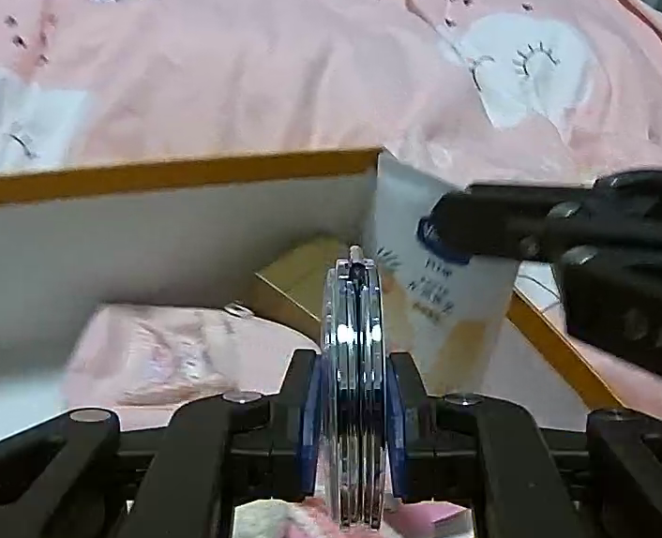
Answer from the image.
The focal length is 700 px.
**Question:** i need the depth for the point at <253, 141>
I need it in cm.
**Answer:** Around 47.2 cm.

**Question:** Which is nearest the camera out of the point at <645, 55> and the point at <515, 168>?
**Answer:** The point at <515, 168>.

**Question:** How much distance separates the camera from the point at <107, 47> (cm)?
**Answer:** Maybe 50.0 cm.

**Question:** Need the closer of the point at <362, 7> and the point at <188, 324> to the camera.
**Answer:** That would be the point at <188, 324>.

**Question:** Could you estimate how far the point at <580, 124> is from the camera (cm)?
**Answer:** Roughly 59.2 cm.

**Question:** What is the distance between the point at <515, 168> and the point at <645, 55>, measured point to point (cm)?
**Answer:** Around 38.2 cm, point to point.

**Question:** In three-dimensional space, how far apart are the point at <580, 124> and the point at <107, 47> (cm)?
**Answer:** Looks like 41.2 cm.

